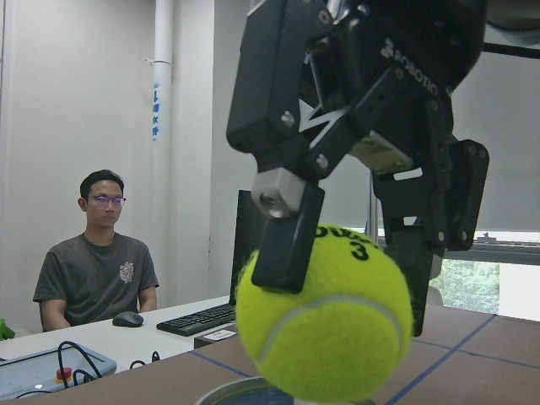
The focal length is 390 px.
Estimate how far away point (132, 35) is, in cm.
266.8
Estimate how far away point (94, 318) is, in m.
1.607
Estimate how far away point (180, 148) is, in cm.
255.4
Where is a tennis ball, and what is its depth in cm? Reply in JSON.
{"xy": [329, 342], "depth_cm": 12.4}
